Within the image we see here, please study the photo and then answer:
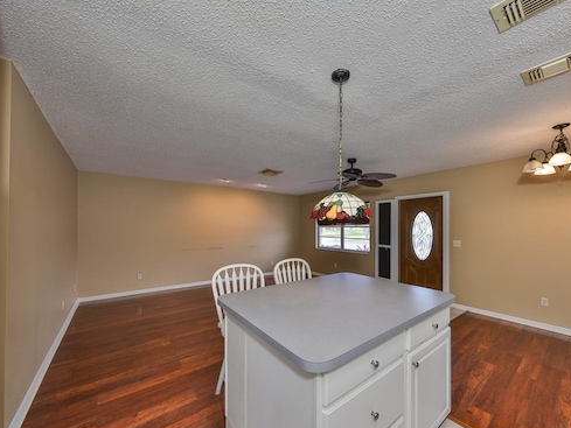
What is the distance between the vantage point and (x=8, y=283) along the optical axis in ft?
5.34

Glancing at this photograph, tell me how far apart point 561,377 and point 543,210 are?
2.04 m

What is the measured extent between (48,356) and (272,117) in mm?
3122

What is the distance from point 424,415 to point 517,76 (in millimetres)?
2223

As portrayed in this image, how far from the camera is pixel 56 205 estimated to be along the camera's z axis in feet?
9.70

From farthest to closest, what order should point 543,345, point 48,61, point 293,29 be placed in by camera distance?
point 543,345 > point 48,61 > point 293,29

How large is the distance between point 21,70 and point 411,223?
5.02 meters

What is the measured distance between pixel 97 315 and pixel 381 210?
5136 millimetres

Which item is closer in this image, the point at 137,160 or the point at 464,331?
the point at 464,331

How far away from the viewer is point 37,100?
214cm

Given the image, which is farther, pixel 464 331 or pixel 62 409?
pixel 464 331

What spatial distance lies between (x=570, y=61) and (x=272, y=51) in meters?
1.77

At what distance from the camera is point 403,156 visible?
130 inches

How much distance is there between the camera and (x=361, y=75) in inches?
62.5

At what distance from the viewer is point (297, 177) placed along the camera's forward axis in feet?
15.5

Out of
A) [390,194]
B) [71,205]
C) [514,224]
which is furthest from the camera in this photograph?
[390,194]

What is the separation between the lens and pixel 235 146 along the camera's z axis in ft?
9.94

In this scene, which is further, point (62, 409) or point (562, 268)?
point (562, 268)

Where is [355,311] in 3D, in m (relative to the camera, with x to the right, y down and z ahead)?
(0.42, 0.57, 1.38)

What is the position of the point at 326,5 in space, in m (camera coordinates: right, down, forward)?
(0.20, -0.94, 1.12)

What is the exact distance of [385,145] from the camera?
286 cm

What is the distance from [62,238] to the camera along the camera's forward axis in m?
3.24

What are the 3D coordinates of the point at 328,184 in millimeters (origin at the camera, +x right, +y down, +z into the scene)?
(1037, -652, 5520)
